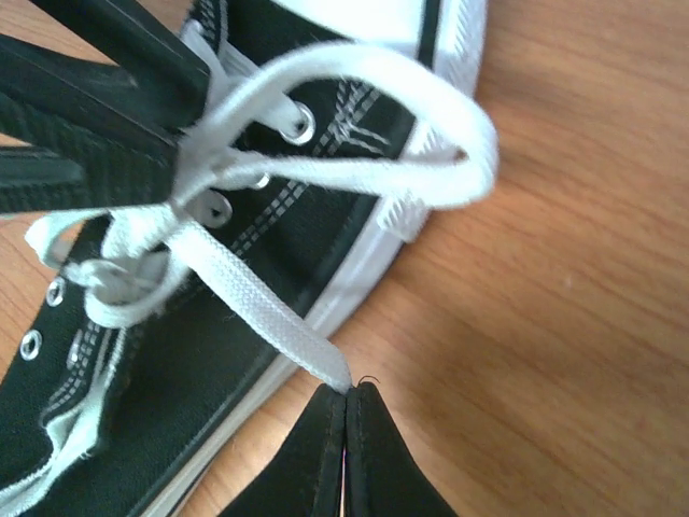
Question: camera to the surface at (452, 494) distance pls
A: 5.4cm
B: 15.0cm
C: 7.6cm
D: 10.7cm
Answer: D

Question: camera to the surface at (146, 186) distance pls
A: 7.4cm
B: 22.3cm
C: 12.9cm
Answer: A

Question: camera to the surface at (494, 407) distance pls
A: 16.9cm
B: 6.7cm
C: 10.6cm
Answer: C

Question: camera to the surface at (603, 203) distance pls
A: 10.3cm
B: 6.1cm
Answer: A

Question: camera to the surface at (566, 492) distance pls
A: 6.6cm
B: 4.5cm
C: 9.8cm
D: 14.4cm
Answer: C

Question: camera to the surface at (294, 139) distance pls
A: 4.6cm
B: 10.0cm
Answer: B

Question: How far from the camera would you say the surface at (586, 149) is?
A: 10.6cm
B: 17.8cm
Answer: A

